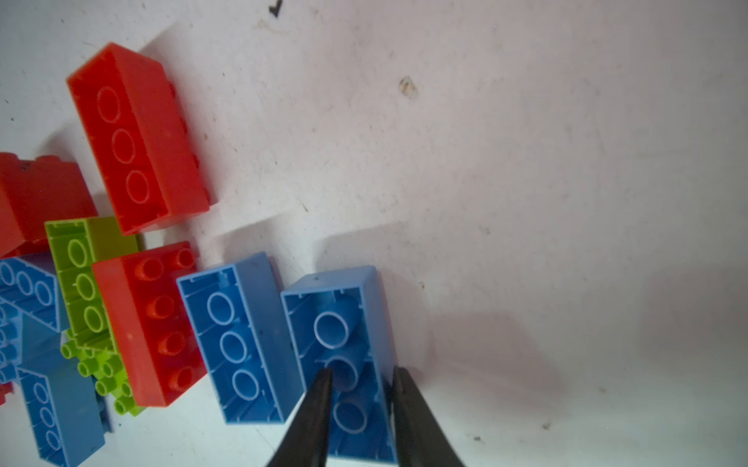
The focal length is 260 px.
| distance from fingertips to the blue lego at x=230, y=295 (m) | 0.058 |
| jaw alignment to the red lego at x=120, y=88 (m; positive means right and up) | [-0.094, 0.089] |
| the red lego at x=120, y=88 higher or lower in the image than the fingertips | higher |
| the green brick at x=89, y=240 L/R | left |
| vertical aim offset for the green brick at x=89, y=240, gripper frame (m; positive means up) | 0.030 |
